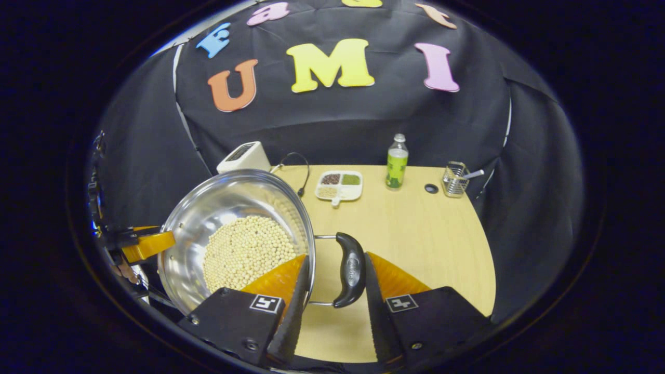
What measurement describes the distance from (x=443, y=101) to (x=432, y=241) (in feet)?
2.230

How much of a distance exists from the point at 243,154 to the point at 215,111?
0.449 m

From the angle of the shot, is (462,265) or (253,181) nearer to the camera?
(253,181)

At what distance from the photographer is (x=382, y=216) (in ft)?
1.581

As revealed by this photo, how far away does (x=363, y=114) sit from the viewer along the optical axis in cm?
67.0

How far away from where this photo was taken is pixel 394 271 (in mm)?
103

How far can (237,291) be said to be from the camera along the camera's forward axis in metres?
0.067

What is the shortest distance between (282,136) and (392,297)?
86.5cm

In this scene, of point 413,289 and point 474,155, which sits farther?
point 474,155

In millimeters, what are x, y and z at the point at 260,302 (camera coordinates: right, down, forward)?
(-38, 65, 61)

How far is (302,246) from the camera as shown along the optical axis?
0.186 metres

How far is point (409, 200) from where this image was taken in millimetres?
518

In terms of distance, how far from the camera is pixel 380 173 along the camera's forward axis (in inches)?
25.58

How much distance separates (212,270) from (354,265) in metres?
0.234

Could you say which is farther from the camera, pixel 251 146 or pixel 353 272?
pixel 251 146

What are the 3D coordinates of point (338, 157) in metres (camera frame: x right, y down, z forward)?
(0.022, -0.199, 0.841)

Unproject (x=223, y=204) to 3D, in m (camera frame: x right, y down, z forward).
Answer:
(-0.191, 0.027, 0.242)

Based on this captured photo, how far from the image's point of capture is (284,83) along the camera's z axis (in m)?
0.589

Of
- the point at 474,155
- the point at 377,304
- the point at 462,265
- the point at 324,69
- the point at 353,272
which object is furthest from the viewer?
the point at 474,155

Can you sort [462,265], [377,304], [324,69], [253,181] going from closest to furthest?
1. [377,304]
2. [253,181]
3. [462,265]
4. [324,69]

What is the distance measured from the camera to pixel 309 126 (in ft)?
2.441

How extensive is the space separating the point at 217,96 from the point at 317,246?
37.49 inches

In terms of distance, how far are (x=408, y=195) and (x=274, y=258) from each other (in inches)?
19.05
